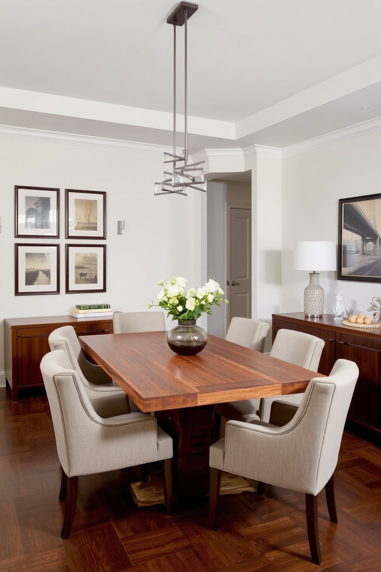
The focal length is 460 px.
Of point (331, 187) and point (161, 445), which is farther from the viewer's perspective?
point (331, 187)

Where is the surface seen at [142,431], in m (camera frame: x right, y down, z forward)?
(-0.23, 0.70, 2.21)

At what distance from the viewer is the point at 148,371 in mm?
2398

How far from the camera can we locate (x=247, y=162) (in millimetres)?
5258

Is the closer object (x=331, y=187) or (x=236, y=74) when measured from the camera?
(x=236, y=74)

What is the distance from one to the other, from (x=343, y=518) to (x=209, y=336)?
61.1 inches

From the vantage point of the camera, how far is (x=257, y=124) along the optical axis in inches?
175

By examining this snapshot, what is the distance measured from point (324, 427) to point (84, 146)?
4.01 metres

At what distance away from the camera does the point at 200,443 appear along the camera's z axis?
2.52m

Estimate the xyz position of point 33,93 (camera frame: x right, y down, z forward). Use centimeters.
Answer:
(-138, -169, 400)

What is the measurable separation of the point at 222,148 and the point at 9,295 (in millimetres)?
2803

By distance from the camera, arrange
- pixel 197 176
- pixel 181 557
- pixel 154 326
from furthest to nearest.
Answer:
pixel 154 326 → pixel 197 176 → pixel 181 557

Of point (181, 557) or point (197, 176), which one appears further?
point (197, 176)

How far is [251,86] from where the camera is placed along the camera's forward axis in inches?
151

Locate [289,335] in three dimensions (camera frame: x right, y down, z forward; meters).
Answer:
(0.64, 0.32, 2.95)

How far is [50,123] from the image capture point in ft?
14.3

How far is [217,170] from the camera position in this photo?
531cm

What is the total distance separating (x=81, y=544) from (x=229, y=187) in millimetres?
5373

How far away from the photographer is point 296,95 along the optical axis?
3.97 meters

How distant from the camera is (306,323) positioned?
4027 millimetres

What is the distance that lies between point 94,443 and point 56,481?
868 mm

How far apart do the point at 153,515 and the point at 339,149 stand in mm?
3650

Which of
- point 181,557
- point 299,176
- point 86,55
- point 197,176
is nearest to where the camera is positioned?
point 181,557
